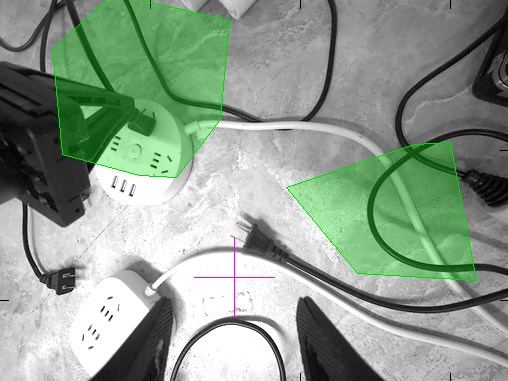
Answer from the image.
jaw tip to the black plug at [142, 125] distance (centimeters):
18.9
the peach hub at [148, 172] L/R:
left
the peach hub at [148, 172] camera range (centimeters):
22.7
